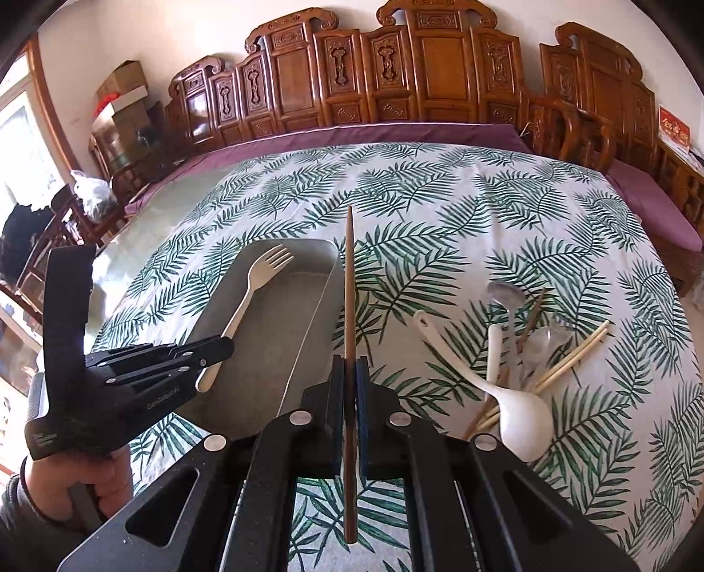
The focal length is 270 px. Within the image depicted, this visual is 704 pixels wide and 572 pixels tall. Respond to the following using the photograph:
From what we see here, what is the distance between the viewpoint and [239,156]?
3.656 ft

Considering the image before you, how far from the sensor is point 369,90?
1.01 metres

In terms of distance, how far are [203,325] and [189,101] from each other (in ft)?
6.00

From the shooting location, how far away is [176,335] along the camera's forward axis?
30.2 centimetres

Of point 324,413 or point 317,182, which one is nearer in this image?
point 324,413

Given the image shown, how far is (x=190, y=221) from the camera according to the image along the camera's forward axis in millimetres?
513

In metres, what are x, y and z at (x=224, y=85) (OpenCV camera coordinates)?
(-0.727, -1.171, 1.137)

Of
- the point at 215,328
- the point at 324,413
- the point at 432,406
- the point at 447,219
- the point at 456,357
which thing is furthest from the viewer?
the point at 447,219

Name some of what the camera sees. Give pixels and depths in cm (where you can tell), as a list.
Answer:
- metal spoon (507, 300): 25.4 cm
- white ladle (507, 398): 17.1 cm
- brown chopstick (348, 282)

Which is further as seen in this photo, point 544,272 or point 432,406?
point 544,272

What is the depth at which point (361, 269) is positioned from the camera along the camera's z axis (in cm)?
31.7

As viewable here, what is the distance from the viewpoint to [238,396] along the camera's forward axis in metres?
0.23

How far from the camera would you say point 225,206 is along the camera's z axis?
515mm

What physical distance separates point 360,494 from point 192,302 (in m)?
0.32

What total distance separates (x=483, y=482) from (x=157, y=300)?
1.523 feet

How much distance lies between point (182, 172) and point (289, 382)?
1585 millimetres

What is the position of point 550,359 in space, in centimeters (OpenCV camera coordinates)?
(18.9, 6.7, 20.2)

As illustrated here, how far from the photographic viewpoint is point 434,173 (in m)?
0.45
